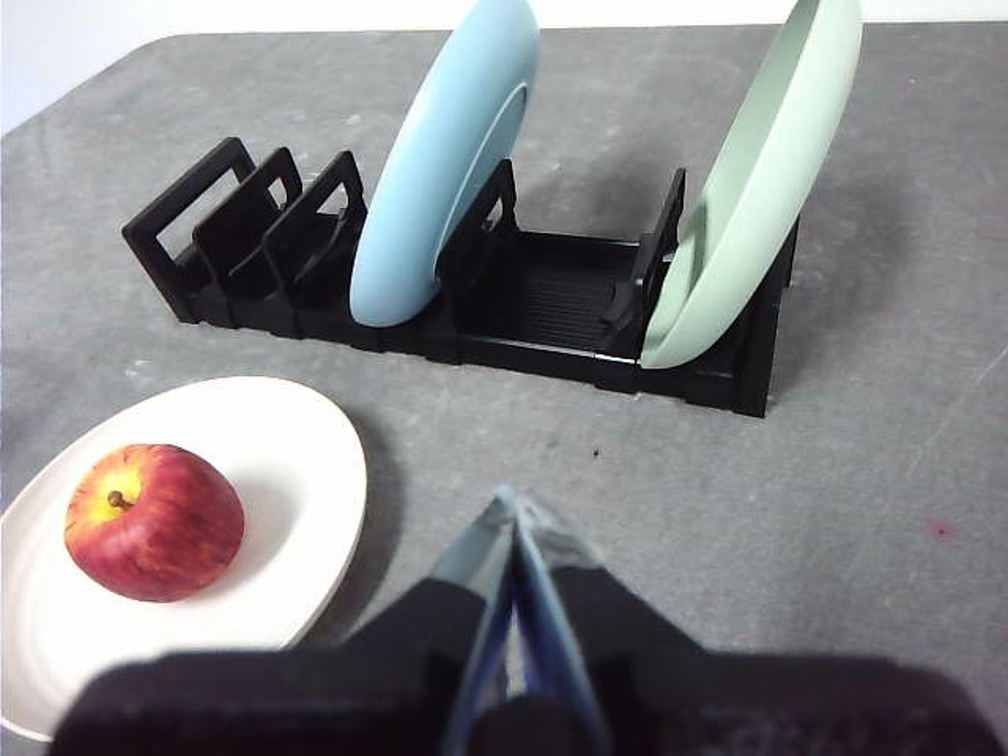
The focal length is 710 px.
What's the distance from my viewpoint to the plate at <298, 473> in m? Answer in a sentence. As far as I can tell, the plate at <298, 473> is 0.383 m from the camera.
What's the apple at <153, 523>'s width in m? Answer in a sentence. The apple at <153, 523> has a width of 0.077 m.
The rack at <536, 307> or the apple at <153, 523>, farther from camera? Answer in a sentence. From the camera's viewpoint, the farther of the rack at <536, 307> and the apple at <153, 523> is the rack.
